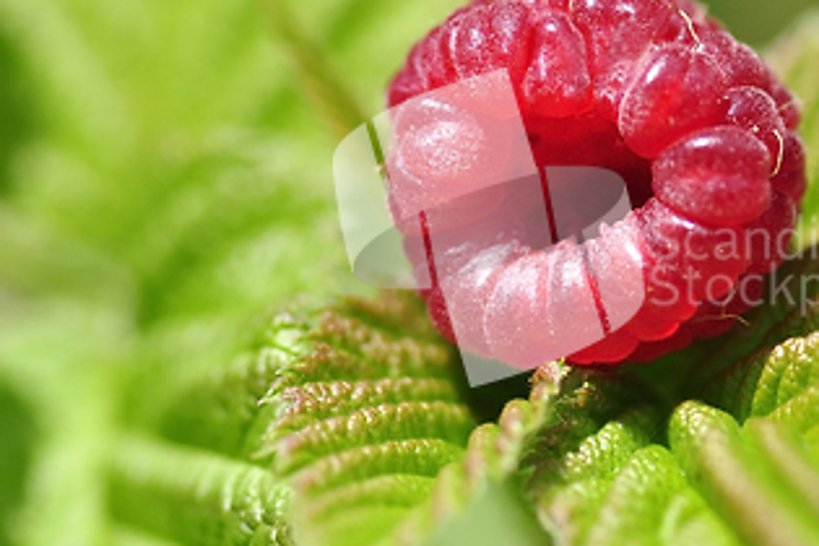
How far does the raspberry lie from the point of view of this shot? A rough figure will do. 3 inches
